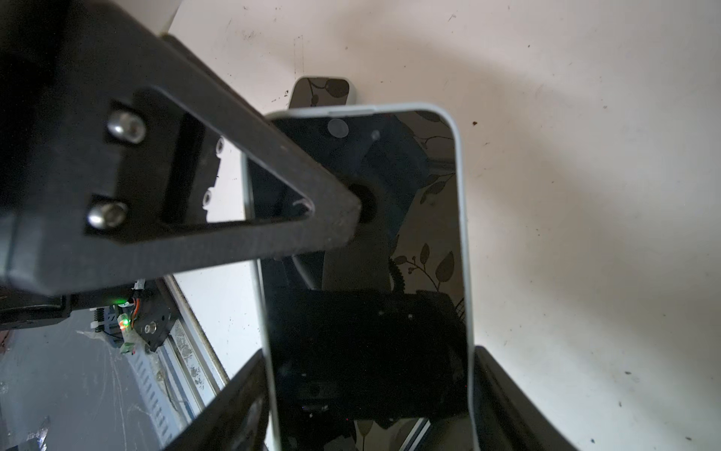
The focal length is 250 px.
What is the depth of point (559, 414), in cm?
15.2
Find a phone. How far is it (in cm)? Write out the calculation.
Position in the image: (369, 335)
Edge pixels: (261, 284), (467, 272)
Apparent size = sqrt((467 - 261)^2 + (284 - 272)^2) = 206 px
Physical size ≈ 7.2 cm
Distance from the camera = focal length * physical size / apparent size = 250 * 7.2 / 206 = 8.7 cm
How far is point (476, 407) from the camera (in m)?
0.09
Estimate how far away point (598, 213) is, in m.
0.15
